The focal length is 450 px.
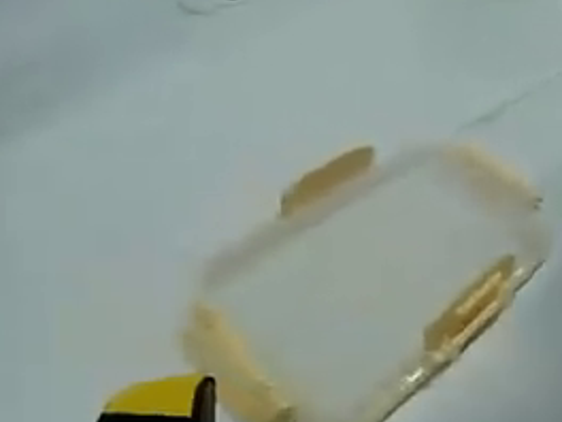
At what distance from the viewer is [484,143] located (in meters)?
0.28

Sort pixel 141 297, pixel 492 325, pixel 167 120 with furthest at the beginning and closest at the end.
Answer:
pixel 167 120 → pixel 141 297 → pixel 492 325

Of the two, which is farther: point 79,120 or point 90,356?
point 79,120

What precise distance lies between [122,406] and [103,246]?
162 mm

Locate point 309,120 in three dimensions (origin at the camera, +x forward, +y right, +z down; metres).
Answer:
(0.310, 0.019, -0.062)

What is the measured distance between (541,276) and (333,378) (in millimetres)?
122

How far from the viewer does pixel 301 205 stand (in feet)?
0.76

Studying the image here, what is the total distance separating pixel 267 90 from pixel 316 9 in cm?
17.2

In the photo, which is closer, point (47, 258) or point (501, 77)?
point (47, 258)

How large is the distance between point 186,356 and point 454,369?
0.389 feet

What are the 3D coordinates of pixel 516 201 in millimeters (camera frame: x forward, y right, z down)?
(244, 140, -5)

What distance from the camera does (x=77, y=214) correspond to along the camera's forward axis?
0.26 meters

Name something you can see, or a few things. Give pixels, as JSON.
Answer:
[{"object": "table", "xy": [26, 139]}]

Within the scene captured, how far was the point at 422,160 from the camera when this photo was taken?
274 millimetres

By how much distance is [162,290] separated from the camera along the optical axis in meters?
0.22

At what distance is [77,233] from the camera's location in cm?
24.9

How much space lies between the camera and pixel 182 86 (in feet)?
1.15

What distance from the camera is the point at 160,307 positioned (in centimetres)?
21.3
